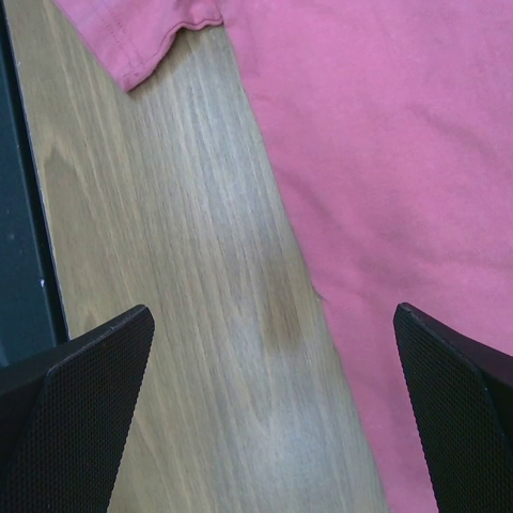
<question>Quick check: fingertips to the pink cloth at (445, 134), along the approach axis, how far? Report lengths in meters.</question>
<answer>0.107 meters.</answer>
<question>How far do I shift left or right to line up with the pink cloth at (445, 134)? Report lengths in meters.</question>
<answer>Right: 0.089 meters.</answer>
